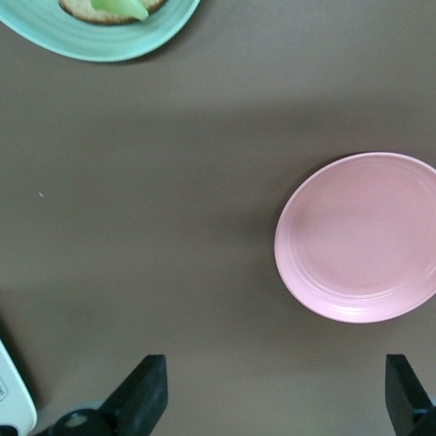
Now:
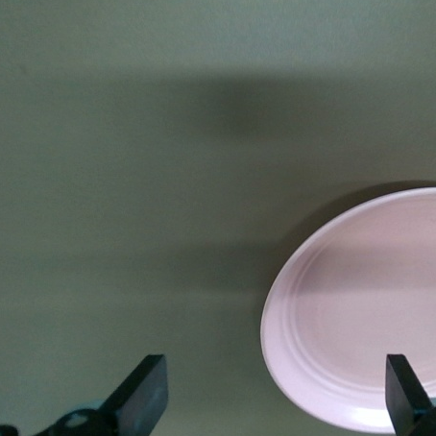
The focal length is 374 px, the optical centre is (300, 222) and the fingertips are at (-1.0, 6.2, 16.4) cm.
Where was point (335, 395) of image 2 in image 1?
[333, 302]
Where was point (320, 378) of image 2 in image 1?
[319, 291]
